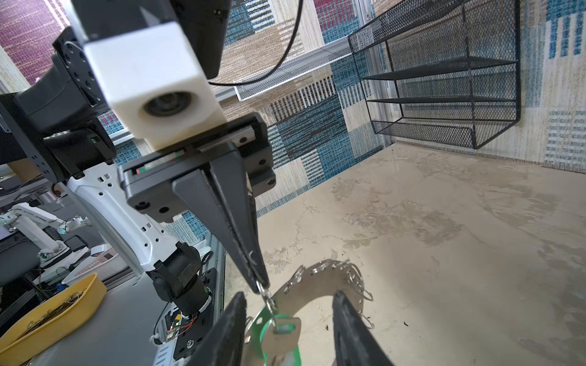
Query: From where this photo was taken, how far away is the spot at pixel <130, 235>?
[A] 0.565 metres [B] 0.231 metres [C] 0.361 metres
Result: [C]
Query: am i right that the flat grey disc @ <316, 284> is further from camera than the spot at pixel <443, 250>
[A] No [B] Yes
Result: [A]
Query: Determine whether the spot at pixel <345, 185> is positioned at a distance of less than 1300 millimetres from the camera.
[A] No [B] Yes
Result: [B]
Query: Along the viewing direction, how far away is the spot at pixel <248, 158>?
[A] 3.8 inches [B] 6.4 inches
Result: [B]
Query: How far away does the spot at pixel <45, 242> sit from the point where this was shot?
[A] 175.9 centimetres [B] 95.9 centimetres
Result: [B]
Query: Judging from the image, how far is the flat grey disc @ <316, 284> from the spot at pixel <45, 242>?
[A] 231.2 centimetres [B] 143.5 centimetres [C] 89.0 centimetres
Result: [B]
